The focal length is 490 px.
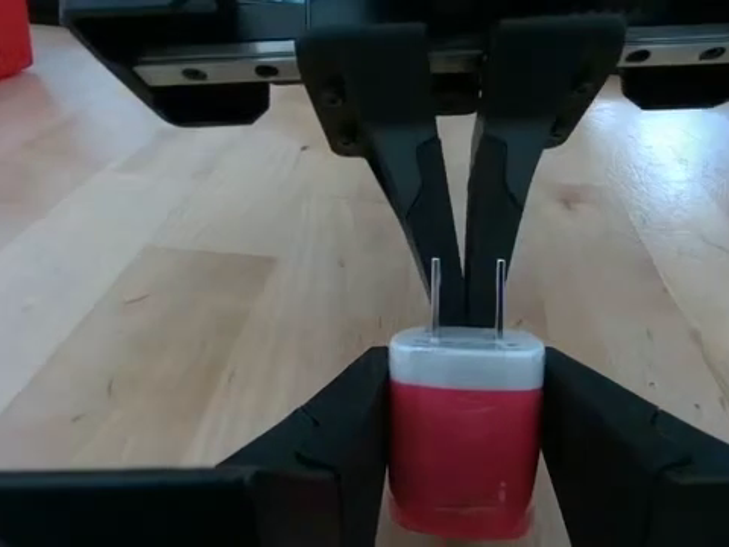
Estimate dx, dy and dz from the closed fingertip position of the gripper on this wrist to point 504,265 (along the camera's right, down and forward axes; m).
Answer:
(0.012, -0.022, 0.005)

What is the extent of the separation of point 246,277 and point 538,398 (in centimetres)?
11.2

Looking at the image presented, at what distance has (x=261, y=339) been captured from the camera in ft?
0.482

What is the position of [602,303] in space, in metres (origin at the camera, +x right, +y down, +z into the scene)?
(0.080, 0.010, 0.159)

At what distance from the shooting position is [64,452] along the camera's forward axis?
0.389 feet

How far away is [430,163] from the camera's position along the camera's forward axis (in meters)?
0.114

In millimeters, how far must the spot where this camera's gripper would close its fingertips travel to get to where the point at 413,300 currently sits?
54

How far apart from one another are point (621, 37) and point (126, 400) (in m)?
0.146

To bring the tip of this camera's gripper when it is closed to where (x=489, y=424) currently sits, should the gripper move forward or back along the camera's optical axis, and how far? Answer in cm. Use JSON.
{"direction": "back", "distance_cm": 2.5}

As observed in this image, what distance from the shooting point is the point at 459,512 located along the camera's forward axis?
85 mm

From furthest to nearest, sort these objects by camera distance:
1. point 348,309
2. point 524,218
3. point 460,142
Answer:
point 460,142 > point 524,218 > point 348,309

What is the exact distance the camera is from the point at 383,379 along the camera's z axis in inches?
3.50

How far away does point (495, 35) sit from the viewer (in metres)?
0.105

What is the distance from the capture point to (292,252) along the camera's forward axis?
0.594ft

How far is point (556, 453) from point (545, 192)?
15.7 centimetres

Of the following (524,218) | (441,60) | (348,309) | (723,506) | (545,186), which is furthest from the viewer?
(545,186)

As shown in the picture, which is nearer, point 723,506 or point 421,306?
point 723,506

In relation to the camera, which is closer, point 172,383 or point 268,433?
point 268,433

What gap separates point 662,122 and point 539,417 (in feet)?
0.949

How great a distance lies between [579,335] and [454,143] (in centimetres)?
14.6

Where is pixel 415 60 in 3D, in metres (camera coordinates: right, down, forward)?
(0.011, -0.047, 0.107)

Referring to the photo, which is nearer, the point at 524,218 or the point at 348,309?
the point at 348,309

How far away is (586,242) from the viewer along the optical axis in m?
0.188

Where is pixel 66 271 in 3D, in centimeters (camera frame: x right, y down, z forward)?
(-9.8, -0.1, 17.2)

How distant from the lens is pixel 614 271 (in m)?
0.173

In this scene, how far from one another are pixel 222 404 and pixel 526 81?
0.108 meters

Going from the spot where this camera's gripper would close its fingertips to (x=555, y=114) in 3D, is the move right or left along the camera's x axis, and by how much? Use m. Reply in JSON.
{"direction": "right", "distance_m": 0.023}
